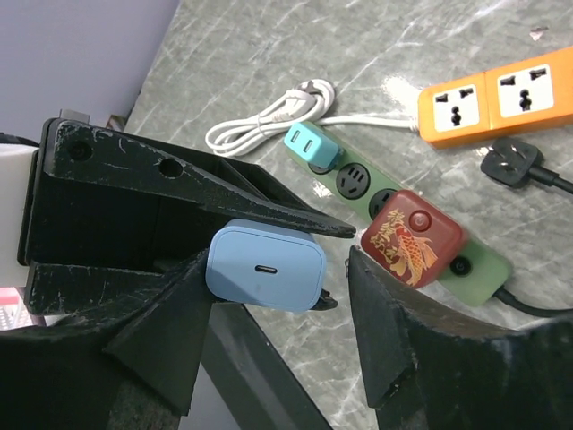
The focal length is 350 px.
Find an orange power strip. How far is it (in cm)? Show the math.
Position in the image: (524, 96)
Edge pixels: (490, 70), (508, 134)
Apparent span = √((508 − 490)² + (134 − 70)²) = 66 px
True span ≈ 5.3 cm
Distance from the camera = focal length × true span / apparent span = 350 × 5.3 / 66 = 28.1 cm
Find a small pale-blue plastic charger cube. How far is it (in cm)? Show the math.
Position in the image: (261, 264)
Edge pixels: (209, 255), (323, 275)
Apparent span = √((323 − 209)² + (275 − 255)²) = 116 px
True span ≈ 4.3 cm
Distance from the camera = focal length × true span / apparent span = 350 × 4.3 / 116 = 13.0 cm
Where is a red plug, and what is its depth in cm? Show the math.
Position in the image: (413, 239)
Edge pixels: (377, 215), (447, 265)
Apparent span = √((447 − 377)² + (265 − 215)²) = 86 px
True span ≈ 5.9 cm
Distance from the camera = focal length × true span / apparent span = 350 × 5.9 / 86 = 24.0 cm
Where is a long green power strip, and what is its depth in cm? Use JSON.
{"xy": [490, 272], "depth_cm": 27.7}
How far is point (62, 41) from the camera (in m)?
0.562
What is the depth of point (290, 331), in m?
0.422
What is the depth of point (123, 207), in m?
0.157
